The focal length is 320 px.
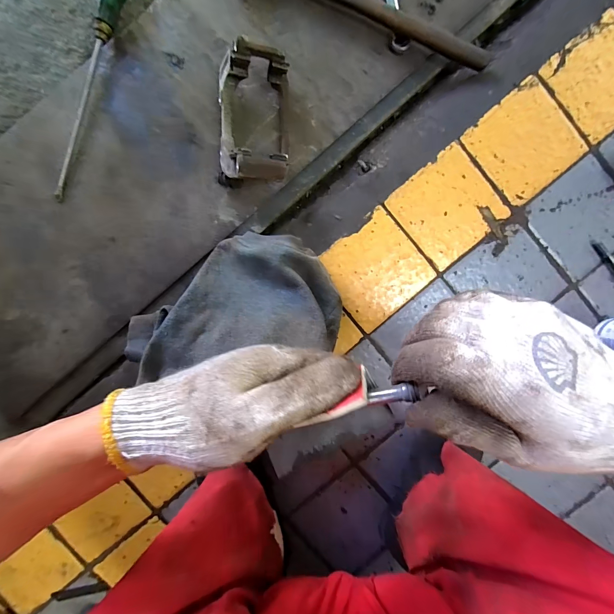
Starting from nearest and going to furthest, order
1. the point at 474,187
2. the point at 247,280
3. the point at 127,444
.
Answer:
1. the point at 127,444
2. the point at 247,280
3. the point at 474,187

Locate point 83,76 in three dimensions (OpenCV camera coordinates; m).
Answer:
(-0.362, -0.375, 0.513)

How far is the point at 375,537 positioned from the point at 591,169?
703 mm

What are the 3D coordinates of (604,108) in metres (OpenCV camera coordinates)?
(0.467, -0.312, 0.497)

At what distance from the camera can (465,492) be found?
1.161 feet

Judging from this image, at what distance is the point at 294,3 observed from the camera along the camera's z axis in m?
0.51

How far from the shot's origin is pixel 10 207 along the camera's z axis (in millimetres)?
526

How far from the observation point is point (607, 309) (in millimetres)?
522

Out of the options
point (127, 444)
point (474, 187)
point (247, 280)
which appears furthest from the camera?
point (474, 187)

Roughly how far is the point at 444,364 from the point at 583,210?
537 millimetres

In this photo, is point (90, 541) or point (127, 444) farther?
point (90, 541)

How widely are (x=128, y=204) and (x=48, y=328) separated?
0.24 metres

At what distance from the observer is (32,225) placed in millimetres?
525

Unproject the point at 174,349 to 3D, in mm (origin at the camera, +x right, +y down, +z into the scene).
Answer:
(-180, 58, 429)

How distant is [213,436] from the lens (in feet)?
0.56

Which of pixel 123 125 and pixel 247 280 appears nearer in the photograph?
pixel 247 280

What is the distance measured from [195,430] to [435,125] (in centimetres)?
55.8

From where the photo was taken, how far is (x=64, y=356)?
529mm

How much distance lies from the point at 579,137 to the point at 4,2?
932mm

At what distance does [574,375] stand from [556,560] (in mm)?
178

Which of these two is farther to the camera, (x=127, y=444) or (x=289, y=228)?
(x=289, y=228)

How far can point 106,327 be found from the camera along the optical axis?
0.52 meters

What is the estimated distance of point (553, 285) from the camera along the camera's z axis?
51.5cm
